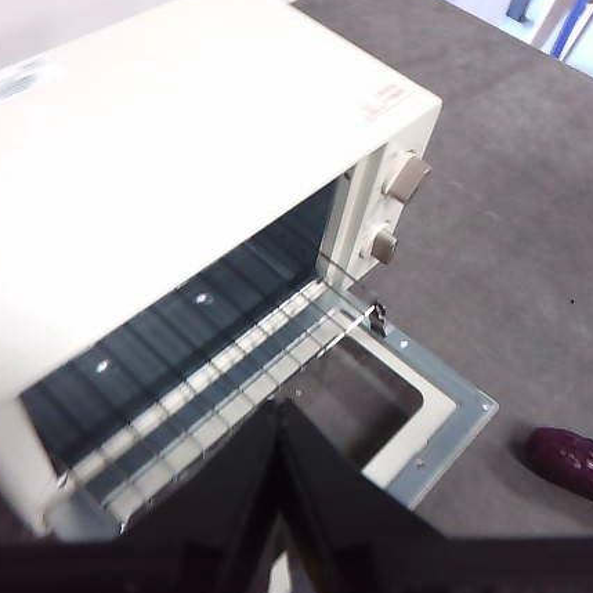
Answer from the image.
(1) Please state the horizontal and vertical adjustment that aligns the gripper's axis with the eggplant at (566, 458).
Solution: Right 21.5 cm, down 21.0 cm
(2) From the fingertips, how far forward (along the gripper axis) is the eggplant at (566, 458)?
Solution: ~29.5 cm
